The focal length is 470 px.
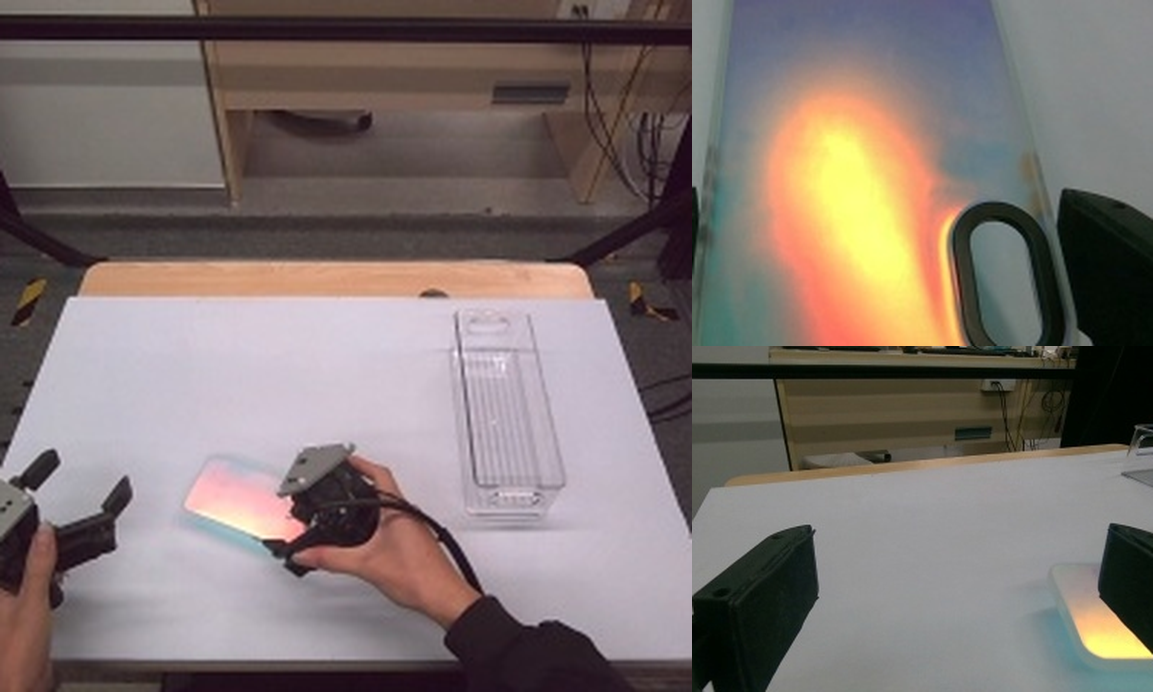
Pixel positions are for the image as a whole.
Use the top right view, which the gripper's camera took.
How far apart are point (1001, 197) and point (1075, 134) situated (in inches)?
3.08

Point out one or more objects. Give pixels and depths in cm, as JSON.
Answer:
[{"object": "case", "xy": [856, 197], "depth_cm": 9.2}]

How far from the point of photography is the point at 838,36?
0.383 feet

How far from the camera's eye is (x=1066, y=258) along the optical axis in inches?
3.85

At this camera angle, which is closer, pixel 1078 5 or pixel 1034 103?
pixel 1034 103

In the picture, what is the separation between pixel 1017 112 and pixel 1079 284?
39 mm

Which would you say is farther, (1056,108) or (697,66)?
(1056,108)

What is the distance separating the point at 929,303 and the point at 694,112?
0.10 m

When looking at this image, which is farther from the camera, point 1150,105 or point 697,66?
point 1150,105

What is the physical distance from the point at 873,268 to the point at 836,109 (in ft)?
0.12

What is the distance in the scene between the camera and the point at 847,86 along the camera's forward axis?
0.11 metres

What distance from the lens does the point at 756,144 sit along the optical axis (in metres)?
0.09

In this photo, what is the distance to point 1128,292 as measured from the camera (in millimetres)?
83

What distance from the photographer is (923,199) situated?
94 mm

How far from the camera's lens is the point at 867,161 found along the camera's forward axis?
0.10 m

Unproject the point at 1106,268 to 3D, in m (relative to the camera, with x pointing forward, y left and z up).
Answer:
(0.088, -0.031, -0.017)

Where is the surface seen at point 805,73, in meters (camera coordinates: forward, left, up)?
(0.108, 0.027, 0.023)

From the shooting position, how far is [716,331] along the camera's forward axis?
0.253ft
